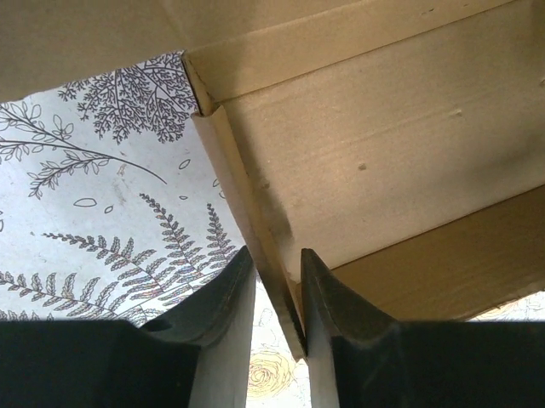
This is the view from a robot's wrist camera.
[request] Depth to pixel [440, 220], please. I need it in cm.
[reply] 17.6 cm
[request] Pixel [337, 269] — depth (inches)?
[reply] 6.9 in
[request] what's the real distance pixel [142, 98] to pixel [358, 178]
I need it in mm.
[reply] 95 mm
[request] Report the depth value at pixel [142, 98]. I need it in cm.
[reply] 14.3 cm
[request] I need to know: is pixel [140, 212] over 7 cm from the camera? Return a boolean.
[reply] true
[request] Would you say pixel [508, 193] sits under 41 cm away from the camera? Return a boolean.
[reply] true
